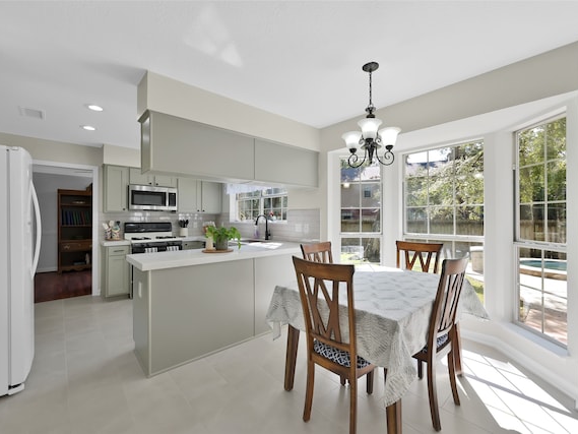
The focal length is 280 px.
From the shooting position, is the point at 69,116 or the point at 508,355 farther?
the point at 69,116

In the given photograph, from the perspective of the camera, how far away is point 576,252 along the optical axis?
5.99 ft

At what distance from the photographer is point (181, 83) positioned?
240cm

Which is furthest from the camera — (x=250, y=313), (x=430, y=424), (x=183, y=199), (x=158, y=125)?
(x=183, y=199)

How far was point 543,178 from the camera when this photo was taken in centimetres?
221

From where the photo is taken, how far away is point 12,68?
2209 mm

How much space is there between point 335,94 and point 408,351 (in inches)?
87.2

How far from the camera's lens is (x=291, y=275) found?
10.6 ft

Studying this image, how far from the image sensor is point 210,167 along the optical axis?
8.75 ft

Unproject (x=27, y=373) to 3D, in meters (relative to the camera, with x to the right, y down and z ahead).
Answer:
(-1.98, 1.19, 2.16)

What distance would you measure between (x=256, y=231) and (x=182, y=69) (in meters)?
2.68

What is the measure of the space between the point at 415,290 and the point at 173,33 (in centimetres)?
229

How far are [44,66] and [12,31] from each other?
17.0 inches

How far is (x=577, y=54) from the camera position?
5.71 ft

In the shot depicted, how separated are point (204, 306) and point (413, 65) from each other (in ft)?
8.61

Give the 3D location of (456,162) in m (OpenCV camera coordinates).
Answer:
(1.80, -0.59, 2.90)

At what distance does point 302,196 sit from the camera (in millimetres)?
3851

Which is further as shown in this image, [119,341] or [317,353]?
[119,341]

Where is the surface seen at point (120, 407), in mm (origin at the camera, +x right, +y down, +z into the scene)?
(-1109, 1252, 1857)

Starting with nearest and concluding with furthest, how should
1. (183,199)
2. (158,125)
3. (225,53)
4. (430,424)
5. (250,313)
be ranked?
(430,424), (225,53), (158,125), (250,313), (183,199)

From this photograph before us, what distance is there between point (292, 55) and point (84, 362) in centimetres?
303

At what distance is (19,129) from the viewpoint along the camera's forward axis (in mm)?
3649
